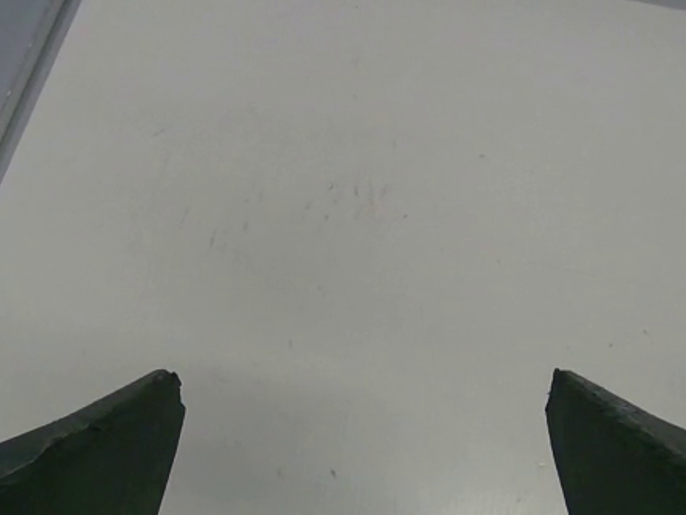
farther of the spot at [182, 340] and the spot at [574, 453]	The spot at [182, 340].
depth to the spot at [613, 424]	10.5 centimetres.
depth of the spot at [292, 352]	41.8 centimetres.
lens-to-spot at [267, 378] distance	41.2 centimetres.
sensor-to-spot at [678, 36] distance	51.5 centimetres.
